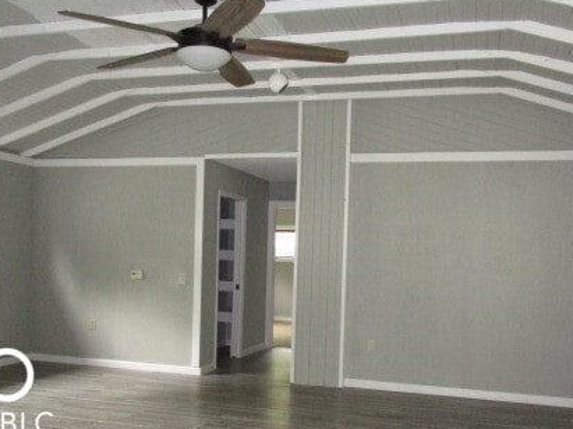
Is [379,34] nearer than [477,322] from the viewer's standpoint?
Yes

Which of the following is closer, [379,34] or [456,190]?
[379,34]

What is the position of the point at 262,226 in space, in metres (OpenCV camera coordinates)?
(-0.34, 0.17, 8.35)

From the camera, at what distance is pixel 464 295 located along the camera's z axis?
19.0ft

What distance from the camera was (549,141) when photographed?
5592mm

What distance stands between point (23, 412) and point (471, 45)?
4771 mm

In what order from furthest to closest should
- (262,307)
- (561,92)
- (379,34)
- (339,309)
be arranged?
(262,307), (339,309), (561,92), (379,34)

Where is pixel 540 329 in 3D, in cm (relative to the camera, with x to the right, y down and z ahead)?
(244, 110, 558)

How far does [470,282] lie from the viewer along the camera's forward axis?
5777 millimetres

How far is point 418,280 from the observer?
19.4 ft

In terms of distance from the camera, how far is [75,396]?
5548 mm

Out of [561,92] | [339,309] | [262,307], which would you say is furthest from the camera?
[262,307]

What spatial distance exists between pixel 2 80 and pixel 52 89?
1.64ft

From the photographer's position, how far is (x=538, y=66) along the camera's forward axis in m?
4.59

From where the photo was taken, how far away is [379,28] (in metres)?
4.24

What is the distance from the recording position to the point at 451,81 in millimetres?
5410

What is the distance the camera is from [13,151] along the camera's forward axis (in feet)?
22.7

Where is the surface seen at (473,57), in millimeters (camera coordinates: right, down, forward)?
(1491, -1252, 4586)

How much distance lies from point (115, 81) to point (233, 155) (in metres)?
1.51

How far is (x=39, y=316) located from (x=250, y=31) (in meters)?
4.71

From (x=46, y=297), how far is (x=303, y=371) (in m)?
3.29

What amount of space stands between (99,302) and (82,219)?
3.34ft

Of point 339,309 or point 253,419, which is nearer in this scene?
point 253,419
